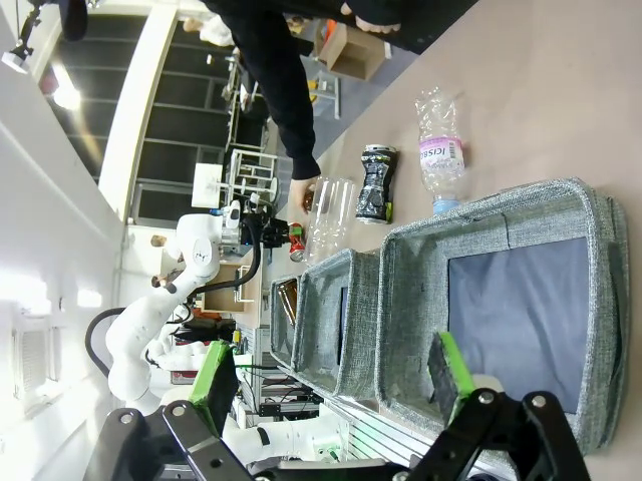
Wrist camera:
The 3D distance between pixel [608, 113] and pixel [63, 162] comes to 3.80 m.
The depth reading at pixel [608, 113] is 0.24 m.
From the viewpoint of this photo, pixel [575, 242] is 0.27 m away.
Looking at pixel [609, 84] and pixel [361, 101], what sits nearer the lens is pixel [609, 84].
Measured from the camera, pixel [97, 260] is 4.21 m away.
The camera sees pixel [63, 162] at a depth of 2.81 m.
